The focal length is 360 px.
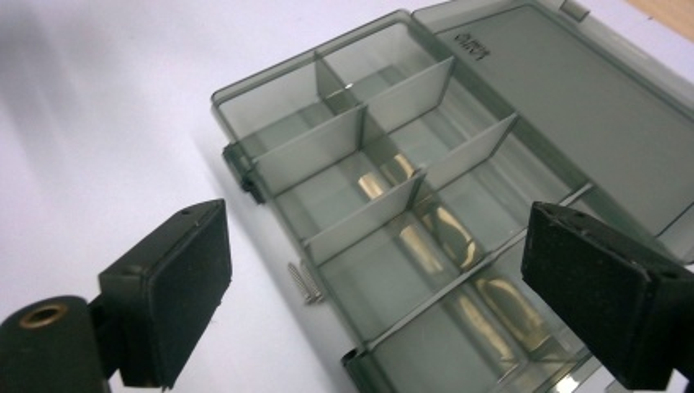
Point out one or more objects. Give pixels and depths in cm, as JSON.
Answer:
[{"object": "box", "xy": [393, 221], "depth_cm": 19.8}]

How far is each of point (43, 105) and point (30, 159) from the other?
0.042m

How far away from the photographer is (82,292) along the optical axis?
0.595 feet

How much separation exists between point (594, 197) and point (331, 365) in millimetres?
146

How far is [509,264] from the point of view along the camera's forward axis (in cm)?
18.5

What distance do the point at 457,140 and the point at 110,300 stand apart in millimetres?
203

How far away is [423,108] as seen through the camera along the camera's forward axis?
0.734ft

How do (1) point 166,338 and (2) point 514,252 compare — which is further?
(2) point 514,252

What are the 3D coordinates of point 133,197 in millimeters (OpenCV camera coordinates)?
(-123, 0, 205)

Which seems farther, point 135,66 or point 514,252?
point 135,66

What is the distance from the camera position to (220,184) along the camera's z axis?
209 millimetres

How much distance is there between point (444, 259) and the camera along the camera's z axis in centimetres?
18.9

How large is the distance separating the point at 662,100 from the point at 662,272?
0.786 feet

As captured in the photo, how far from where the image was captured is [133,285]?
0.059 metres

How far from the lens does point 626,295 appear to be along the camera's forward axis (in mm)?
64

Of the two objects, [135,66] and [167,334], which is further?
[135,66]

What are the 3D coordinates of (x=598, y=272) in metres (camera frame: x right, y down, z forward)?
(0.051, 0.015, 0.071)

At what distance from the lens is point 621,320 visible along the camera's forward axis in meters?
0.065
